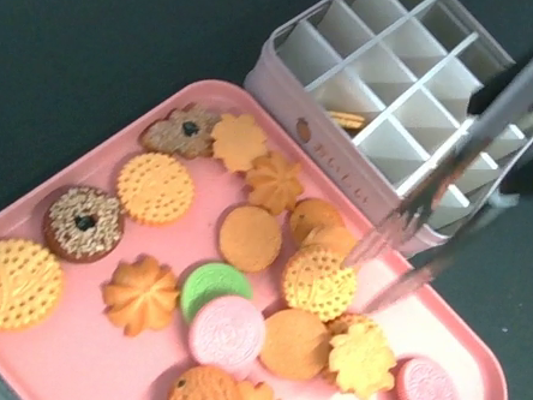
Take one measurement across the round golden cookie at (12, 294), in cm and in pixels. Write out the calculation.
Physical size: about 4.7 cm
Edges: (12, 239), (12, 329)
Size in the image = 329 - 239 = 90 px
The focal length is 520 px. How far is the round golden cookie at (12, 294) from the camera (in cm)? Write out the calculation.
Distance = focal length * physical size / size in the image = 520 * 4.7 / 90 = 27.2 cm
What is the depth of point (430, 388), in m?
0.330
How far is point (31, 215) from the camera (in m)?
0.295
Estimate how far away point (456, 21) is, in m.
0.435
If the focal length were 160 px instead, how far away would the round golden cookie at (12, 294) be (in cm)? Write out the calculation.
Distance = focal length * physical size / size in the image = 160 * 4.7 / 90 = 8.4 cm
